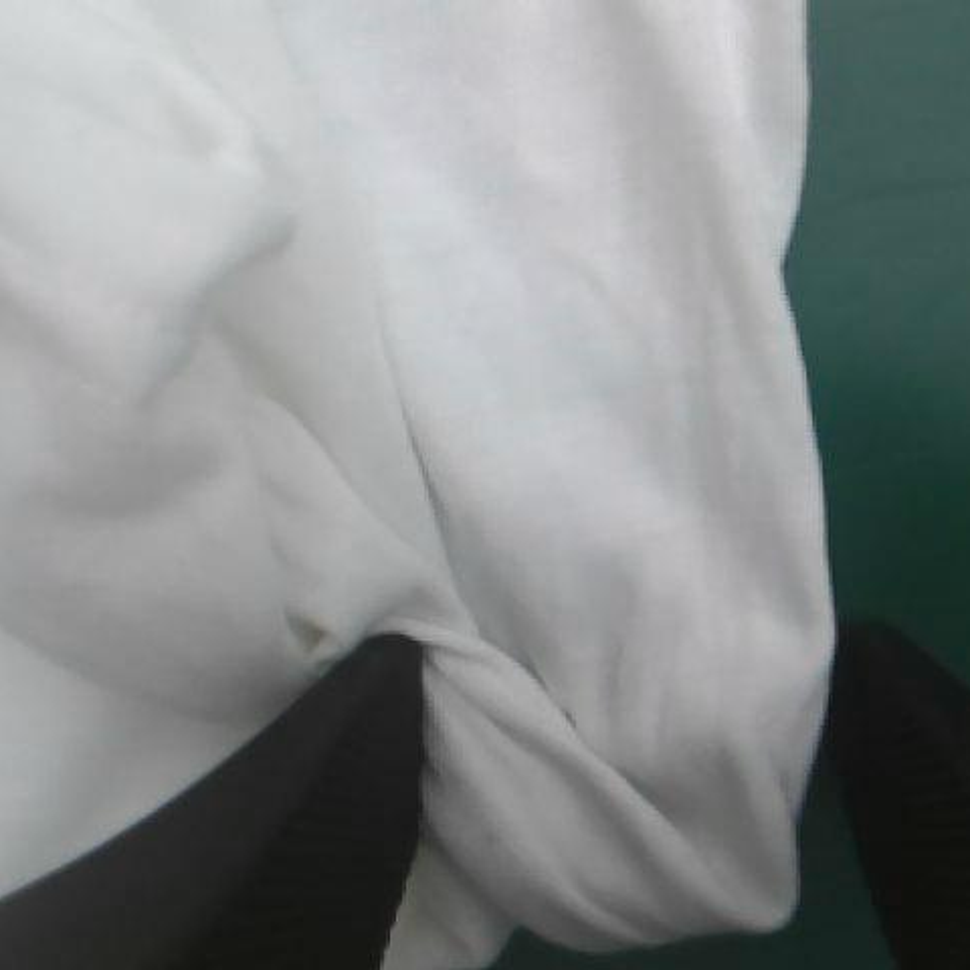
[INFO] lateral correction for the fabric at pixel [378, 322]: Left.
